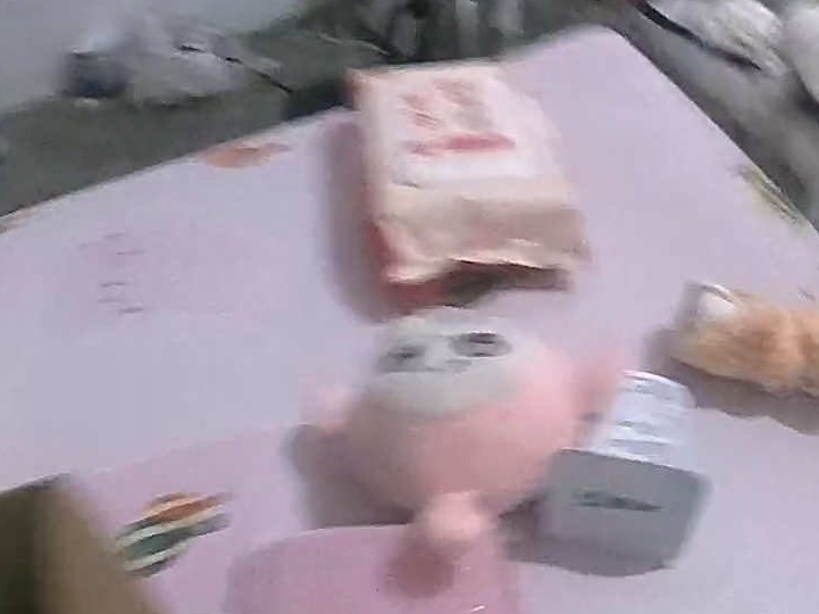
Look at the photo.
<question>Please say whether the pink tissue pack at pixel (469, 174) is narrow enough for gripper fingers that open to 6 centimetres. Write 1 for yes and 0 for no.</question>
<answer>0</answer>
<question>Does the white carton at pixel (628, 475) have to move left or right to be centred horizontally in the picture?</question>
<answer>left</answer>
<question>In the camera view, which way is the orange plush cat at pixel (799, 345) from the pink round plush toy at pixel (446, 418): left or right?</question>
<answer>right</answer>
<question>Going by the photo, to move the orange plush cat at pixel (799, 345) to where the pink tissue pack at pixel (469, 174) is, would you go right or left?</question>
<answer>left</answer>
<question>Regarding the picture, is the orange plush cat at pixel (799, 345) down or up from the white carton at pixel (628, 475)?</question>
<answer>up</answer>
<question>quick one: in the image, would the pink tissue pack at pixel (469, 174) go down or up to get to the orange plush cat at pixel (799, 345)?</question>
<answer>down</answer>
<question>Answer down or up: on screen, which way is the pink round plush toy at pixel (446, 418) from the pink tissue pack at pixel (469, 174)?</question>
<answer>down</answer>
